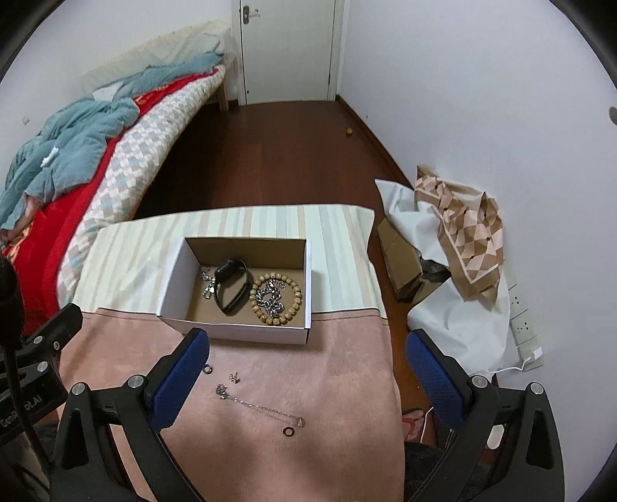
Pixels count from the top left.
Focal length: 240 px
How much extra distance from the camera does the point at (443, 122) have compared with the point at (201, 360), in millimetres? 619 millimetres, approximately.
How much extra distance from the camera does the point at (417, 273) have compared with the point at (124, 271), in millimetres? 320 millimetres, approximately.
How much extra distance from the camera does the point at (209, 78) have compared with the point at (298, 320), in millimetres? 772 millimetres, approximately.
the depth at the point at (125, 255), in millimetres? It's about 363 millimetres away.
